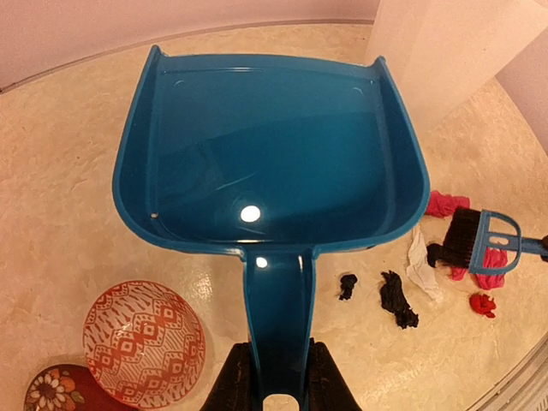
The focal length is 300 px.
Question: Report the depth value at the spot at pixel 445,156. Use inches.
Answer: 17.2 in.

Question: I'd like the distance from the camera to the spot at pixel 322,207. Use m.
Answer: 0.117 m.

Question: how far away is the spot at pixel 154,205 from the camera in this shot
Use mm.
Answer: 110 mm.

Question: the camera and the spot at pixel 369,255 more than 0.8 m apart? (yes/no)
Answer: No.

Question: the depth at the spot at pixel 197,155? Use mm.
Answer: 118 mm.

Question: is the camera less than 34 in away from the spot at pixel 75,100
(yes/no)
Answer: Yes.

